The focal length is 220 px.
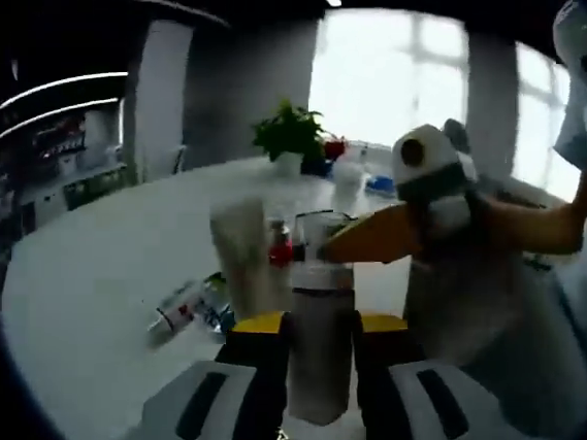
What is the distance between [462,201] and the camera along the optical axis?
0.343 feet

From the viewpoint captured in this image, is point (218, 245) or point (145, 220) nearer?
point (218, 245)

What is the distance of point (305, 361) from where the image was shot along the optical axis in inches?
3.59

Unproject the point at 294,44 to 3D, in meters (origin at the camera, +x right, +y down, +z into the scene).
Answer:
(-0.045, -2.025, 1.938)

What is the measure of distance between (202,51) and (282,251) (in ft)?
11.907

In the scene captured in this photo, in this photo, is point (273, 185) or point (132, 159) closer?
point (273, 185)

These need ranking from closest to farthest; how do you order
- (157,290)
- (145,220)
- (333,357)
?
1. (333,357)
2. (157,290)
3. (145,220)

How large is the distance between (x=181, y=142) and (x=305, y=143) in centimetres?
227.9

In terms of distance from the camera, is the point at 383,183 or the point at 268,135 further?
the point at 268,135

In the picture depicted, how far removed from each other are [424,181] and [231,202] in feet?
1.993

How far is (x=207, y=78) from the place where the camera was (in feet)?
8.107

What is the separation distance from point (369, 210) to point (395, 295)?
0.389m

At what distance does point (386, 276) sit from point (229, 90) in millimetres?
2929

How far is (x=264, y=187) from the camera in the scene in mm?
869

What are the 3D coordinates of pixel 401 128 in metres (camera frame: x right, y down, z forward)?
(1.043, -0.906, 1.819)

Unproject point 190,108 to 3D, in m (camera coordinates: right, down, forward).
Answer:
(-1.595, -1.656, 2.731)

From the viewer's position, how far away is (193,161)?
3.020 m

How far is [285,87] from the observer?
2168 millimetres

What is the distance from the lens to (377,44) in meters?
1.599

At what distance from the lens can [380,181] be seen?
2.713ft

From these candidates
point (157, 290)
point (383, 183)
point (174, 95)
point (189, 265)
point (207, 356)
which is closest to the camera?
point (207, 356)

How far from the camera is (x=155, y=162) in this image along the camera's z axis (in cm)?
100.0

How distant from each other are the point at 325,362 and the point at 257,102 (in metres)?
2.754
